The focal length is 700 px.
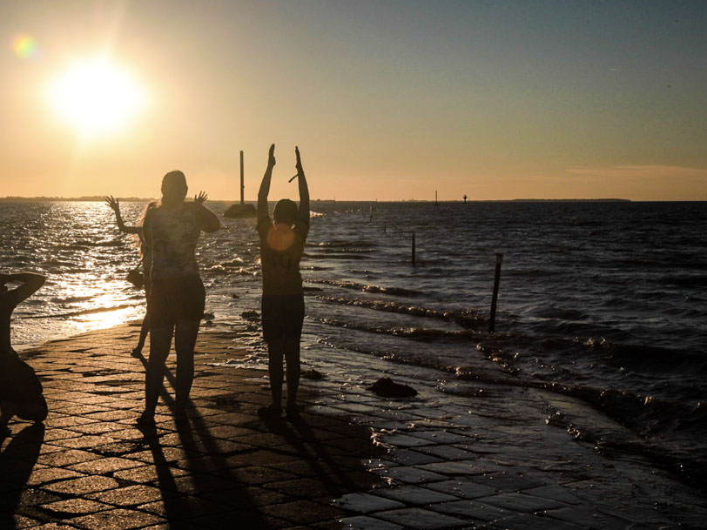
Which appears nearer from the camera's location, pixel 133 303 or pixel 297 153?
pixel 297 153

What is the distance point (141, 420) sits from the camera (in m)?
6.08

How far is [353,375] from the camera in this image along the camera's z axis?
9.28 m

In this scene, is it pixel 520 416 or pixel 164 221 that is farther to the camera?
pixel 520 416

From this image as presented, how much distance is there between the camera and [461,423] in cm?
711

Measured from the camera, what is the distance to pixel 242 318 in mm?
14864

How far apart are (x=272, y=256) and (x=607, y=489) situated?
3.32m

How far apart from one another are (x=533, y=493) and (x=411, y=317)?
12.1m

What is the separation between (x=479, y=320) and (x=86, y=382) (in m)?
10.7

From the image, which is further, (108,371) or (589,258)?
(589,258)

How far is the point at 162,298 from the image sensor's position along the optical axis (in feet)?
19.8

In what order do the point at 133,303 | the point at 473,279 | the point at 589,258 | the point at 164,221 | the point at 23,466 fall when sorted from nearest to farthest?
the point at 23,466, the point at 164,221, the point at 133,303, the point at 473,279, the point at 589,258

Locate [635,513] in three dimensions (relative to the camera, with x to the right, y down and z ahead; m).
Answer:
(2.01, 1.78, 5.05)

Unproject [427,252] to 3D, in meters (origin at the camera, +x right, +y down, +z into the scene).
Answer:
(4.58, -0.75, 43.40)

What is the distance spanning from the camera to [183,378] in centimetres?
640

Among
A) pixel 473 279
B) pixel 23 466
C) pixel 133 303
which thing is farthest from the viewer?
pixel 473 279

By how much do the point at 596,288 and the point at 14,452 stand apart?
22.3 metres

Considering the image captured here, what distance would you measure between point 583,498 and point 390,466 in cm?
143

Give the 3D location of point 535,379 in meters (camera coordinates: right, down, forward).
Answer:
(2.73, 1.73, 10.63)

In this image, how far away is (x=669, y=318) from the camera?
1779 cm

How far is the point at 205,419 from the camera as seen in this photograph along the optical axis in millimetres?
6418

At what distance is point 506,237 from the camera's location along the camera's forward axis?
6341cm

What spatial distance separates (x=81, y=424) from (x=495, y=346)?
8.86 m
